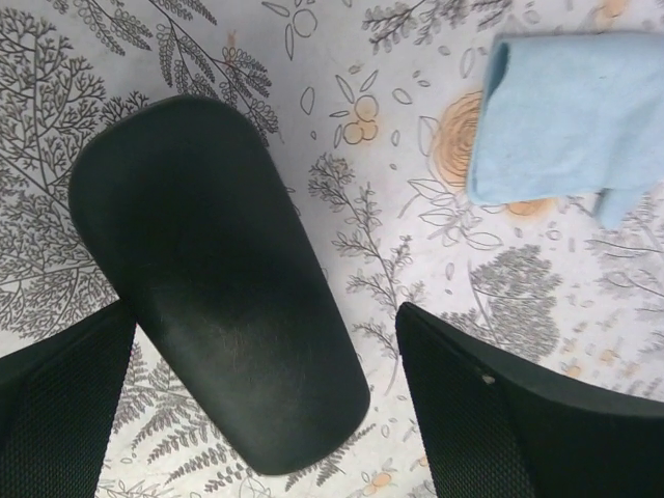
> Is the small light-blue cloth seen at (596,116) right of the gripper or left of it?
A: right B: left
A
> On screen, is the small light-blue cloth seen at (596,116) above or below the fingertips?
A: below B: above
B
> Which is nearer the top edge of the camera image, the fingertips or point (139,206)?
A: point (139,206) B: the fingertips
A
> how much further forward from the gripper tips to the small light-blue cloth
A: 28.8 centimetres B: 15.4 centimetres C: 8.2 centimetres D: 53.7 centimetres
C
